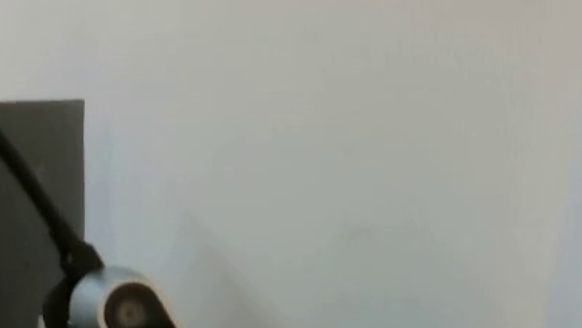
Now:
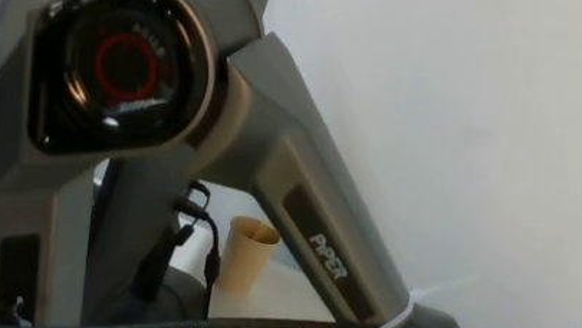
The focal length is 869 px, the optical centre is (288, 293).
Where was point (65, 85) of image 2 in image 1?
moved
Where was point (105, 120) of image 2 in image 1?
moved
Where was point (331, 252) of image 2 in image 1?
moved
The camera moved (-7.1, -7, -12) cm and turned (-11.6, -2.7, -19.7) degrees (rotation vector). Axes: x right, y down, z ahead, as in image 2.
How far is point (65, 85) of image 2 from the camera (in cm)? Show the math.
Same point in image 1: it moved, so can't triangulate
Depth: about 32.9 cm
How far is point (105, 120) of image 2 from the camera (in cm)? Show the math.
Same point in image 1: it moved, so can't triangulate
Depth: about 33.1 cm
